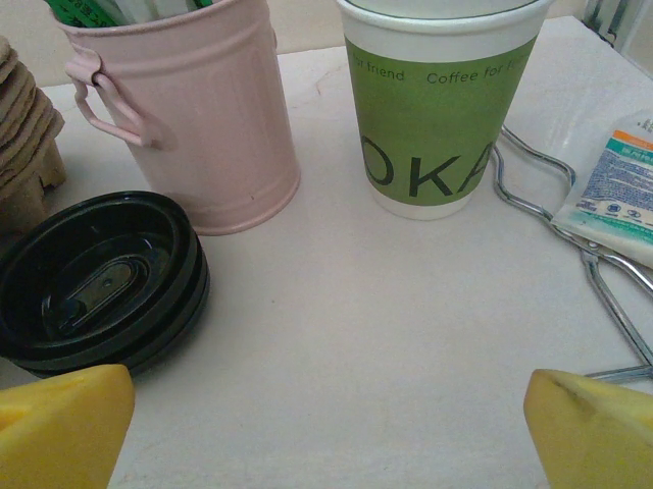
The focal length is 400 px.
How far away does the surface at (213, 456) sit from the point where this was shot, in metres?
0.154
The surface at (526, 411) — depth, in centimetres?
9.6
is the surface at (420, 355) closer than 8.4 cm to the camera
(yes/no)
no
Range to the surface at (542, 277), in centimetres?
19.1
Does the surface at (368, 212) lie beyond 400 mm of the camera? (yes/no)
no
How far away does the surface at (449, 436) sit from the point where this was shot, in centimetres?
15.1
